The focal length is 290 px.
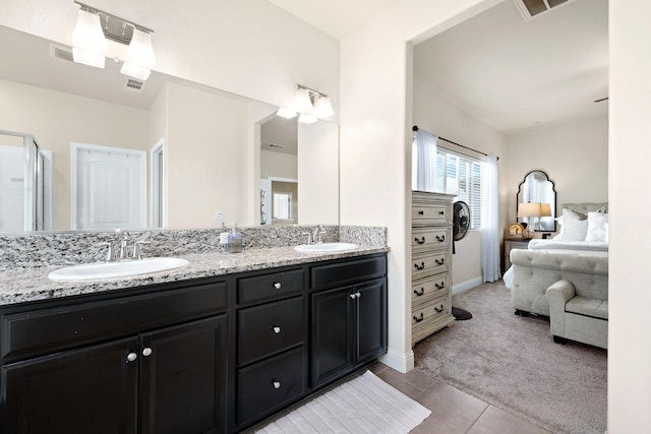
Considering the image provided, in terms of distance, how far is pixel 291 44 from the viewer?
2295 mm

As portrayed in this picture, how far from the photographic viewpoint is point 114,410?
1.12m

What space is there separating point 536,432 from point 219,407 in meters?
1.67

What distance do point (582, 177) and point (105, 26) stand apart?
6.56 metres

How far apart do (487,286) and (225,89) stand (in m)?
4.66

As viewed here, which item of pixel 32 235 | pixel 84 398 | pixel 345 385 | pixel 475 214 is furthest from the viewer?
pixel 475 214

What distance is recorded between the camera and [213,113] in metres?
1.95

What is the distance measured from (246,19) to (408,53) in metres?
1.20

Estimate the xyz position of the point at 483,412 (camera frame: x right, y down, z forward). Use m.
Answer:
(0.94, 1.16, 1.70)

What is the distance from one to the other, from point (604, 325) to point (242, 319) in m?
2.84

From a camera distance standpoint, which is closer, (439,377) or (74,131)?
(74,131)

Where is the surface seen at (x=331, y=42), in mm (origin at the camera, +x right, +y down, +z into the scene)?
(50, -1563, 2564)

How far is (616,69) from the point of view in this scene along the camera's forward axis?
128 cm

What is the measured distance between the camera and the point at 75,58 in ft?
4.84

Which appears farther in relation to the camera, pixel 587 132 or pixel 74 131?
pixel 587 132

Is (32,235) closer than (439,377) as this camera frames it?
Yes

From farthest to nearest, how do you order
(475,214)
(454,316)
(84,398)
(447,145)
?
(475,214) > (447,145) > (454,316) > (84,398)

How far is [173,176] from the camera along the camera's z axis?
70.8 inches

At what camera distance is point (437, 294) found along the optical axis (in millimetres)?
2828

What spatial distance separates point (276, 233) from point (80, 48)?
1.52 metres

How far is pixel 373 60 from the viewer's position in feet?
7.67

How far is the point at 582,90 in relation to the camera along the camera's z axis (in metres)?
3.70

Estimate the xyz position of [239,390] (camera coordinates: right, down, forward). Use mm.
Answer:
(-433, 875, 1444)
